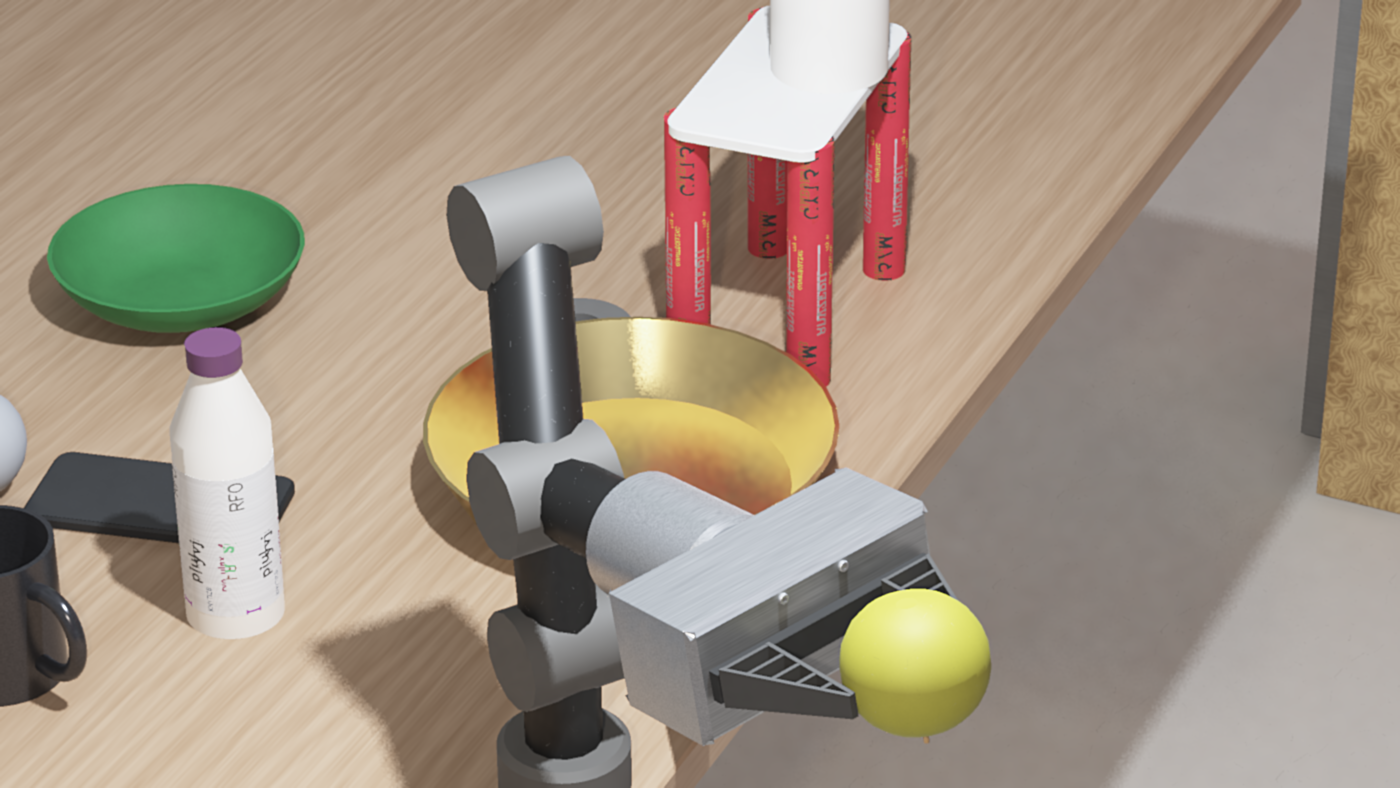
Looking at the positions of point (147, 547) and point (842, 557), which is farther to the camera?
point (147, 547)

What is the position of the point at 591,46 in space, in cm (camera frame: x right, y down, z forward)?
(-7.6, -24.5, 274.8)

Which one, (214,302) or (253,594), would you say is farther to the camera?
(214,302)

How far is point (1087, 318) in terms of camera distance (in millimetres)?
3983

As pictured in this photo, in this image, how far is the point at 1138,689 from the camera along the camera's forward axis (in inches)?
135.68

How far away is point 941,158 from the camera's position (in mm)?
2606

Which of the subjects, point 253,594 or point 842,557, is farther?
point 253,594

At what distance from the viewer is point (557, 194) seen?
6.093 feet

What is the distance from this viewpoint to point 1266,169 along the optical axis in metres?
4.246

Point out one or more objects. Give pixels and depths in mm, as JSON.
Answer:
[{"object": "bottle", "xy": [225, 494], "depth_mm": 2097}, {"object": "mug", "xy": [34, 612], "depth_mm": 2076}]

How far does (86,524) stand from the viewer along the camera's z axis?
2.231m

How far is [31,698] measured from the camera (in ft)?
6.890

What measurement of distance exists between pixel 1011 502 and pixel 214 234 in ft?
4.463

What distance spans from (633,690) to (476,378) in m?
0.628

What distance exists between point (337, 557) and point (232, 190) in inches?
14.67

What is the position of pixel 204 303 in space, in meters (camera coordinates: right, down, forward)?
(-0.310, -0.057, 2.444)

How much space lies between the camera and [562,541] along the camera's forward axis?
1804mm

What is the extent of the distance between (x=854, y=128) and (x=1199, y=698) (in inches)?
38.16
